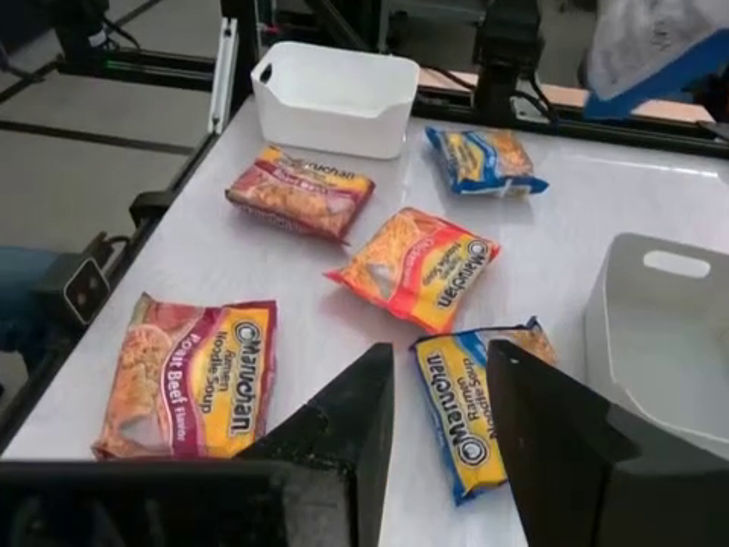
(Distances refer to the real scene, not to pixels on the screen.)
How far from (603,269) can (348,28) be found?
46.9 centimetres

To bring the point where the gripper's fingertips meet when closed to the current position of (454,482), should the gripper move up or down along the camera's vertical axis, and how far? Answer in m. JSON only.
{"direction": "down", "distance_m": 0.121}

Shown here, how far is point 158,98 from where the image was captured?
2.449m

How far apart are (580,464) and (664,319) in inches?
17.79

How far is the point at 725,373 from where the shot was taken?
16.01 inches

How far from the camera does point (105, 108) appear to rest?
234.7 centimetres

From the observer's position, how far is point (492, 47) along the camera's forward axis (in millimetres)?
629

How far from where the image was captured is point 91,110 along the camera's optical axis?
232.9 cm

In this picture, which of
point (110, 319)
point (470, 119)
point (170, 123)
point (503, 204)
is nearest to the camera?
point (110, 319)

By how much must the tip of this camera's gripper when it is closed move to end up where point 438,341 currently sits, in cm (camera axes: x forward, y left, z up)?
(29.0, -4.4, -3.6)

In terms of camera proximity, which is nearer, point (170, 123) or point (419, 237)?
point (419, 237)

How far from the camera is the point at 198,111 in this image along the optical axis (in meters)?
2.379

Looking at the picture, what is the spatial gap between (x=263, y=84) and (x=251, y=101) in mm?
90

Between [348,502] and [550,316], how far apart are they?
0.435 m

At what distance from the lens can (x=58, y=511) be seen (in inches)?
1.45

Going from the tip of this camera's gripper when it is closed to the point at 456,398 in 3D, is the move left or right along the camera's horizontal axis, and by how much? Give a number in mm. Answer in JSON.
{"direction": "right", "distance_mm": 51}

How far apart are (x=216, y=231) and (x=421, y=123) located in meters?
0.344

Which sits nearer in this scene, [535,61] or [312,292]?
[312,292]

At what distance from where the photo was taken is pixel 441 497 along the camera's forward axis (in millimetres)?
332

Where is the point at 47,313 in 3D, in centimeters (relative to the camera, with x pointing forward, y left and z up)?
(39.1, 24.4, -3.1)

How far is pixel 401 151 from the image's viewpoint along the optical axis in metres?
0.640

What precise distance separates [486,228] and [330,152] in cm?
22.2

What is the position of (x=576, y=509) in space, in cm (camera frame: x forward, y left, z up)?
(6.4, -2.9, -3.2)

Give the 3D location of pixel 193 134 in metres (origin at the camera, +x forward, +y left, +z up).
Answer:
(2.230, 0.756, 0.618)

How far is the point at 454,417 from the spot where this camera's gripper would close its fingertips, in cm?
25.6

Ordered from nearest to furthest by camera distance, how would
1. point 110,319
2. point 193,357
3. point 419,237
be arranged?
point 193,357, point 110,319, point 419,237
